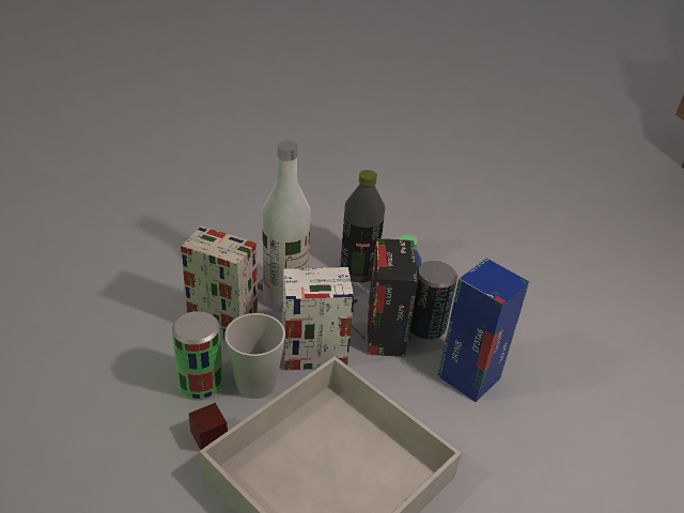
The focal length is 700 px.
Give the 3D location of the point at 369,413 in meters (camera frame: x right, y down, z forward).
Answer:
(0.040, 0.230, 1.037)

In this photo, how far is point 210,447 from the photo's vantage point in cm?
91.2

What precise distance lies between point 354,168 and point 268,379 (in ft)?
2.243

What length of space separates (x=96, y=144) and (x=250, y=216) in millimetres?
446

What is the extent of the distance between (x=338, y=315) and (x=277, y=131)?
773 mm

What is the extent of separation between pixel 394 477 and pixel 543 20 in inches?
76.18

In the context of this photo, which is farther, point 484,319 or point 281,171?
point 281,171

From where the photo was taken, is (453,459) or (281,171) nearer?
(453,459)

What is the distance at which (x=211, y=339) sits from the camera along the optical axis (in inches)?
38.40

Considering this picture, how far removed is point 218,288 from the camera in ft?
3.505

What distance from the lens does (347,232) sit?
1218 millimetres

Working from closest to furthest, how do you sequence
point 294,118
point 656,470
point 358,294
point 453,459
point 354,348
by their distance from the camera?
point 453,459 → point 656,470 → point 354,348 → point 358,294 → point 294,118

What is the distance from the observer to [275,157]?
1.596 metres

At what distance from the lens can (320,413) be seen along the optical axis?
3.384ft

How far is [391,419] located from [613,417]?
0.345 m

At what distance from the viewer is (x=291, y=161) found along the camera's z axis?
3.425 ft

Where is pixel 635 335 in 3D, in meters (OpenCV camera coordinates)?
(0.503, 0.135, 1.209)

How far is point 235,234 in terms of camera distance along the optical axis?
1.361 metres

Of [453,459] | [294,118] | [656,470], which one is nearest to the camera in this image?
[453,459]

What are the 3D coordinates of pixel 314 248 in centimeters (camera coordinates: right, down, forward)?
(-5.2, -1.5, 134.3)

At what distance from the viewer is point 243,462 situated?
3.142ft

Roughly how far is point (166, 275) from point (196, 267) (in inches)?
8.49
